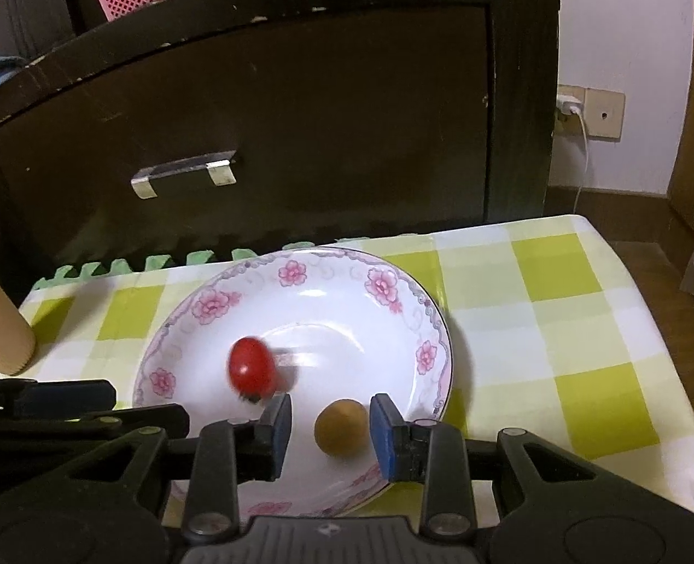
the surface at (x=619, y=301) distance from lens (centimeters) = 23.4
the surface at (x=18, y=282) distance from viewpoint (centimeters) = 37.4
nearer to lens (the surface at (x=350, y=282) / the surface at (x=95, y=483)) = surface at (x=95, y=483)
the surface at (x=197, y=30) observed depth (centimeters) = 22.0
the surface at (x=492, y=348) camera depth (centimeters) = 23.5
